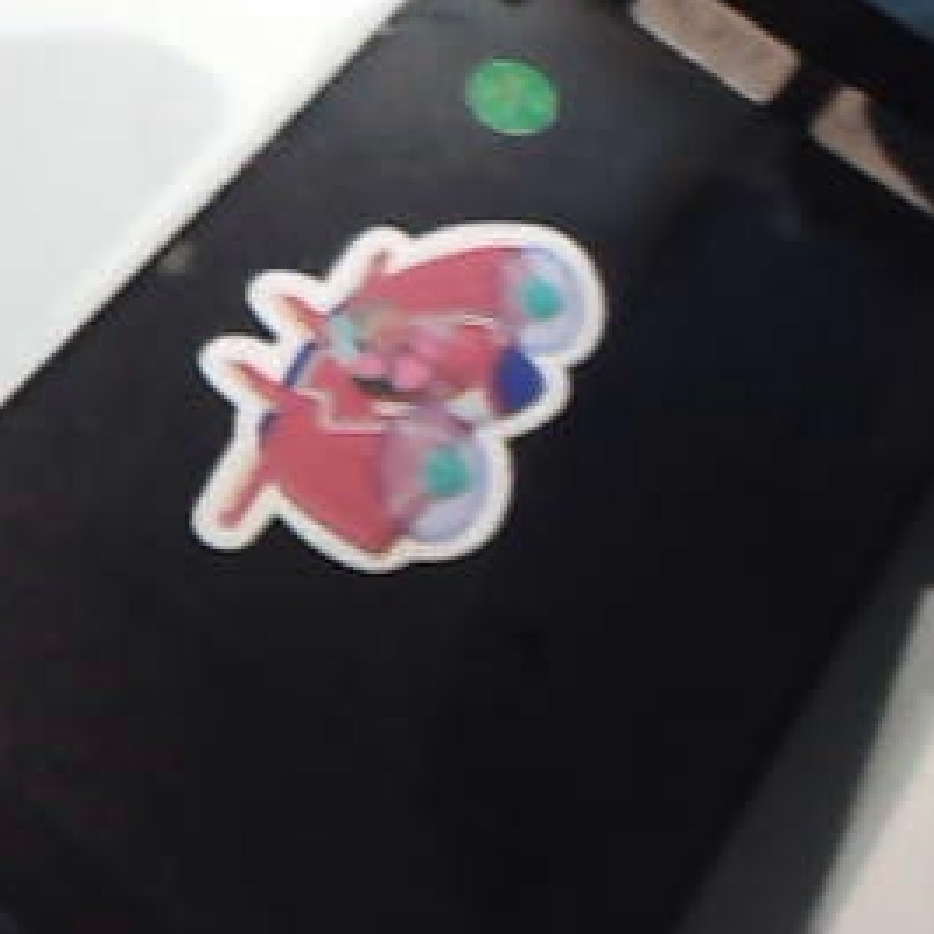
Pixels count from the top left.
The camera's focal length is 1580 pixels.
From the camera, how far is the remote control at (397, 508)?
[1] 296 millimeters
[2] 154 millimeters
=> [2]
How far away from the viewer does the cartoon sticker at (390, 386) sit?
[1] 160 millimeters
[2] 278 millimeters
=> [1]
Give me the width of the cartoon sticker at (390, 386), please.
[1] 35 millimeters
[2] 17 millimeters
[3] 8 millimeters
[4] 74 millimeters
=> [1]
